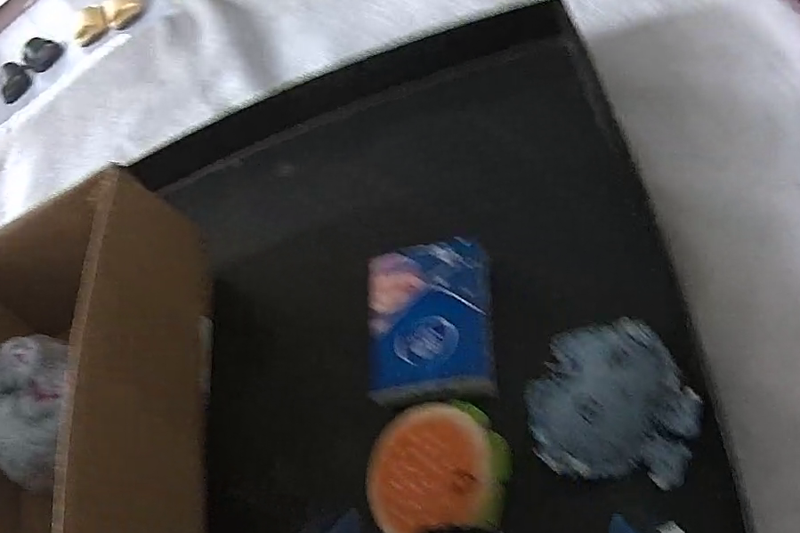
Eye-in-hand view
teleop here, will the small blue packet fit between the pads at 4 centimetres open? (Y/N) Answer: N
Camera-to-small blue packet range? In centimeters, please. Number only. Answer: 27.3
I'm trying to figure out if the cardboard box at pixel (102,268) or the black tray is closer to the camera. Which? Answer: cardboard box
